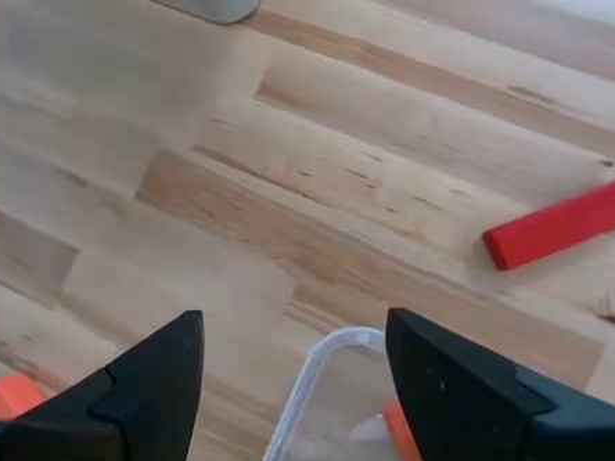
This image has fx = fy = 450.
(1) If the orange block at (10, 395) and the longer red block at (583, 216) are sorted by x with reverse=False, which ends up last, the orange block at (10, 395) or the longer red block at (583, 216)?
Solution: the longer red block
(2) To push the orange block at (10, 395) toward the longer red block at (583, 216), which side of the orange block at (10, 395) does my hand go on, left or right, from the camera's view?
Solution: left
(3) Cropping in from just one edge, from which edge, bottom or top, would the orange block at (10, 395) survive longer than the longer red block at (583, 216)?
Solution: top
